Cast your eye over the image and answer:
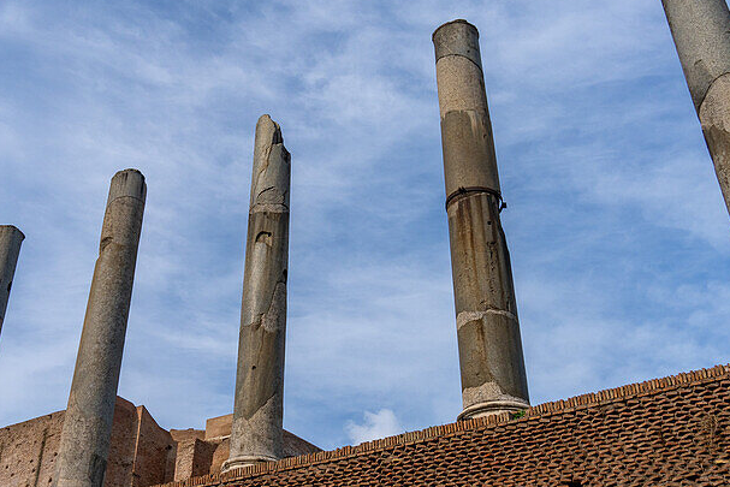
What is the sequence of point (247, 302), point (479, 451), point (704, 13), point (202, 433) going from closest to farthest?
point (479, 451)
point (704, 13)
point (247, 302)
point (202, 433)

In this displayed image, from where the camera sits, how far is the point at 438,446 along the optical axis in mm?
8189

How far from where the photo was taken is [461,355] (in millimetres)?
9071

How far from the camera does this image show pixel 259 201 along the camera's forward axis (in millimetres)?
11884

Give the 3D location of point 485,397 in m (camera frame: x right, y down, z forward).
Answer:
(1.06, 1.38, 8.53)

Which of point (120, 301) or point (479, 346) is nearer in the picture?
point (479, 346)

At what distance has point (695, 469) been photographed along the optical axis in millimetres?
6999

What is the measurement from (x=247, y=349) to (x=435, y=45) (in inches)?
171

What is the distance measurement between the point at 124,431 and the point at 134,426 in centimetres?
56

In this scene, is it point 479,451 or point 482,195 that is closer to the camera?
point 479,451

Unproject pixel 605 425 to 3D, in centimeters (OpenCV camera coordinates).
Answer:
(185, 141, 752)

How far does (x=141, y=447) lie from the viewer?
2250 cm

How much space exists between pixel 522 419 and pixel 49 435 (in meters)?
17.4

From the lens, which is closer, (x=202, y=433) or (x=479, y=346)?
(x=479, y=346)

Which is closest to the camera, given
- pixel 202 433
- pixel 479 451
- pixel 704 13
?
pixel 479 451

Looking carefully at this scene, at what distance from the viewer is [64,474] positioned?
37.2ft

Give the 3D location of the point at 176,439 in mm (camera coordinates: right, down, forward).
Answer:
(-5115, 5302, 24642)

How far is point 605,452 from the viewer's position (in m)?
7.40

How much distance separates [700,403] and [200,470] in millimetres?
16521

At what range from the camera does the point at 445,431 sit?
8.24 m

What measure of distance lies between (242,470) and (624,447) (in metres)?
3.74

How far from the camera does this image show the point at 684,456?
7.08m

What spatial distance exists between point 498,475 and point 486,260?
238 centimetres
